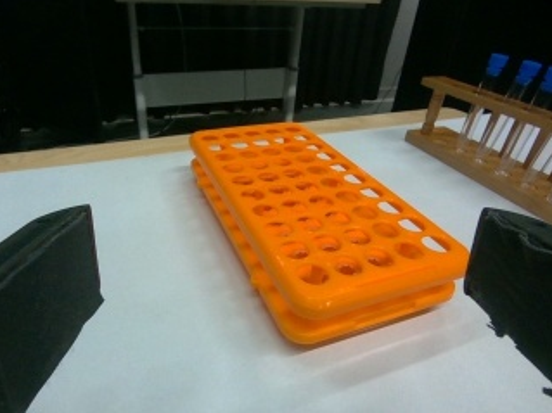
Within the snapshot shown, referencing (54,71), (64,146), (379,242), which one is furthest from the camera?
(64,146)

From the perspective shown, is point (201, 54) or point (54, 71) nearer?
point (54, 71)

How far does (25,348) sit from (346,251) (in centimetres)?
19.2

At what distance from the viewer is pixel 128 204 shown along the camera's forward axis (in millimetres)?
340

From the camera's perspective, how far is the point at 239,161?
1.065 feet

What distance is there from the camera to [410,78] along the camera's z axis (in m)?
1.558

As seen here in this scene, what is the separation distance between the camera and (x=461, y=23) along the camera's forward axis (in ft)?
4.352

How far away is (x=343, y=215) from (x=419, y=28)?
150.1 centimetres

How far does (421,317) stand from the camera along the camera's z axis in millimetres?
260

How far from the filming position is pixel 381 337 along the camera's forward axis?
24.1 cm

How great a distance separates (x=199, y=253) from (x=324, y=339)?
0.397ft

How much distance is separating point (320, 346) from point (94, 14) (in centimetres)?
205.2

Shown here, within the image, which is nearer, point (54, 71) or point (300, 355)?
point (300, 355)

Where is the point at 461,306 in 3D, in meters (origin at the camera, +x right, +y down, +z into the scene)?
(0.129, 0.070, 0.272)

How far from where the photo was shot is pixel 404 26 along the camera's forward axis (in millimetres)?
2600

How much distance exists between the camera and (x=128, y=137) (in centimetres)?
194.9

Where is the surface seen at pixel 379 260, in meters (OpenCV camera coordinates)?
(0.064, 0.033, 0.240)

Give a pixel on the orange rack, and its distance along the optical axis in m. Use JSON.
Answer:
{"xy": [320, 220], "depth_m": 0.260}
